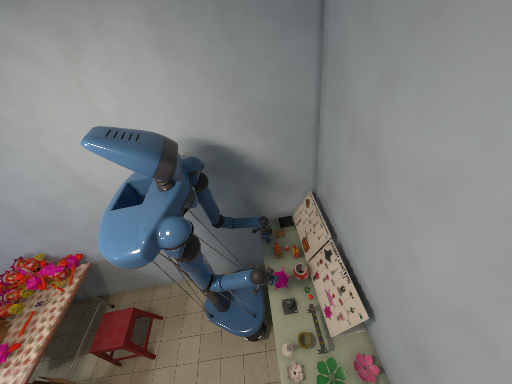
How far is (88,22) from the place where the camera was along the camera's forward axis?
0.793m

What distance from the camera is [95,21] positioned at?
0.793m

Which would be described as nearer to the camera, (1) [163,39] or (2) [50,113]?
(1) [163,39]

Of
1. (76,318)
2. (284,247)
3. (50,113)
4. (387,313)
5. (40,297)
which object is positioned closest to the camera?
(387,313)

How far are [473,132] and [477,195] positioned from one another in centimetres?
11.8

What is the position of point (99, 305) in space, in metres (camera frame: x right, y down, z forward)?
(-1.618, 1.173, 2.068)

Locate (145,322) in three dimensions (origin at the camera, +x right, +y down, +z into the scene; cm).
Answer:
(-113.7, 134.3, 205.9)

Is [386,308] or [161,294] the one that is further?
[161,294]

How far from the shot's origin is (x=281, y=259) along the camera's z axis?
4.730 feet

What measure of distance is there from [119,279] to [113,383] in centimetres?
86.5

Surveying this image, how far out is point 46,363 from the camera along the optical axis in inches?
76.66

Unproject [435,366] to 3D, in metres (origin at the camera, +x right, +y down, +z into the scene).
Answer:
(0.528, 0.514, 0.589)

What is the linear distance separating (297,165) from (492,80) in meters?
1.051

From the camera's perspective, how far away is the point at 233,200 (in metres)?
1.530

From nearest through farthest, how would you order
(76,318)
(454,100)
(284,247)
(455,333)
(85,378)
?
(454,100), (455,333), (284,247), (85,378), (76,318)

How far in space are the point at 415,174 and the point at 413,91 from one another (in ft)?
0.663

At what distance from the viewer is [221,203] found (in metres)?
1.538

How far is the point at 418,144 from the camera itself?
49.0 centimetres

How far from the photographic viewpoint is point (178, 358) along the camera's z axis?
70.44 inches

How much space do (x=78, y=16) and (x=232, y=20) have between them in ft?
1.957

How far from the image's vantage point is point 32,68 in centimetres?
87.3

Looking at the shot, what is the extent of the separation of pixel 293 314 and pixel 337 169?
87.6 cm
